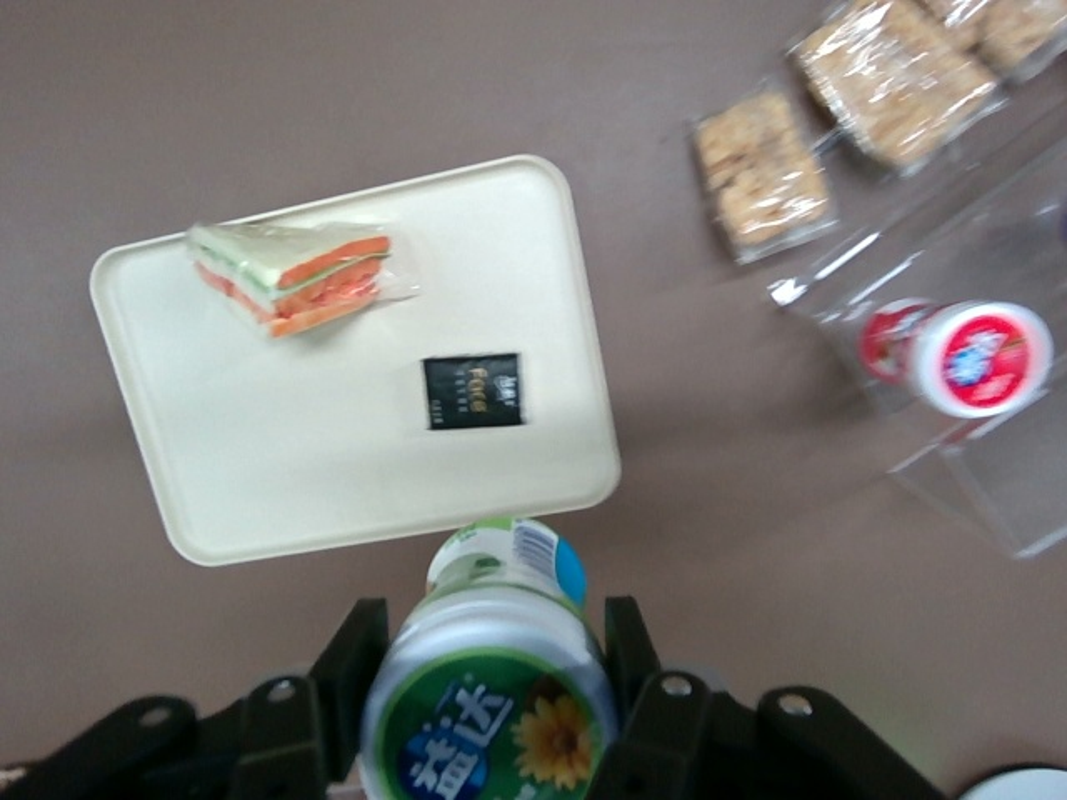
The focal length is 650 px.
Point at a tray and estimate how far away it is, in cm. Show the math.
Pixel: (287, 445)
Opposite edges: (133, 426), (595, 321)
Size in pixels = √((595 - 133)² + (426 - 321)²) = 474 px
True size ≈ 38.8 cm
Depth = focal length × true size / size in pixels = 650 × 38.8 / 474 = 53.2 cm
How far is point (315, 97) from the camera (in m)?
0.465
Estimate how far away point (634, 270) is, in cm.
47.2
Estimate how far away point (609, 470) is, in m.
0.498
